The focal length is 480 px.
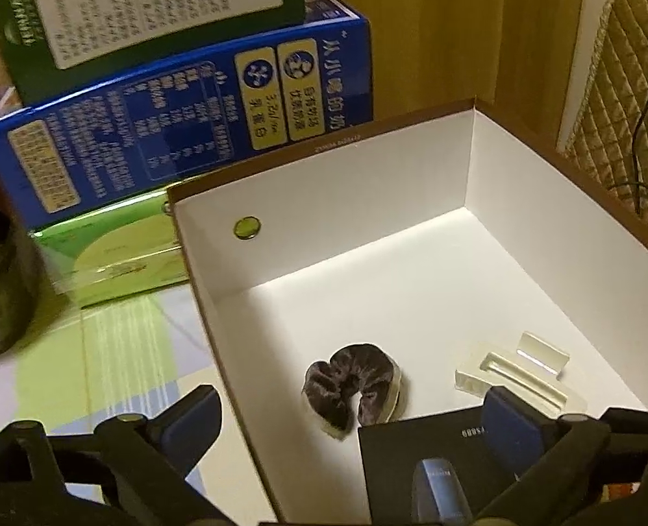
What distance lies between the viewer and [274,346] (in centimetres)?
35.0

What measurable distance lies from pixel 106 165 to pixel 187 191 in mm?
69

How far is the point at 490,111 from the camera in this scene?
0.348 m

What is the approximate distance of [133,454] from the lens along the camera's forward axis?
0.083m

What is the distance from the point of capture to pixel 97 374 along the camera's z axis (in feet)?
1.140

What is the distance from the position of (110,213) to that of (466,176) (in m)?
0.293

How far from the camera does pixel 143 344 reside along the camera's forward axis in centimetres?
36.5

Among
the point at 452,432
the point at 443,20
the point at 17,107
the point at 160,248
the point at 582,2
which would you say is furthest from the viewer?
the point at 582,2

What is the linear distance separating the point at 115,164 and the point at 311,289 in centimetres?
17.8

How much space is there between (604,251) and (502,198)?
4.36 inches

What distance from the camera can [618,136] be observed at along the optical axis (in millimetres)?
639

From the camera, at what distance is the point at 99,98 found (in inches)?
10.98

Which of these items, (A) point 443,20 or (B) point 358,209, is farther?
(A) point 443,20

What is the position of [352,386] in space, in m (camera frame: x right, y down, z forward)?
(0.017, 0.075, 0.290)

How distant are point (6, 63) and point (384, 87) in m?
0.468

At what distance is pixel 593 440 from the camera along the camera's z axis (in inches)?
3.24

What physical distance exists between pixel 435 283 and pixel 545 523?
323mm

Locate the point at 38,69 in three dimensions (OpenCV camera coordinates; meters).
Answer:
(-0.184, -0.124, 0.255)

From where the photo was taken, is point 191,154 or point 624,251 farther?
point 191,154

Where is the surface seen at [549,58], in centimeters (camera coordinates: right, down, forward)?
(37.7, -35.2, 71.0)

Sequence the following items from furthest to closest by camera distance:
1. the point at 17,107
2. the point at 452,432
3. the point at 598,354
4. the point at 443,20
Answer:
the point at 443,20, the point at 598,354, the point at 17,107, the point at 452,432

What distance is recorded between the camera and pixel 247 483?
28.2cm

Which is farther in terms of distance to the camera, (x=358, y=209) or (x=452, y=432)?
(x=358, y=209)
